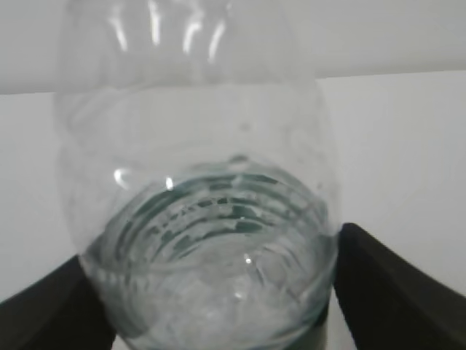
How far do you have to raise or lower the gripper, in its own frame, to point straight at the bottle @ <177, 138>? 37 millimeters down
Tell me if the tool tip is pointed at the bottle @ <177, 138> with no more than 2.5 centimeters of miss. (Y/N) N
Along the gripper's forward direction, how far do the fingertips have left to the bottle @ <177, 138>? 195 millimeters
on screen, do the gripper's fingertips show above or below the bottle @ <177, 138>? below
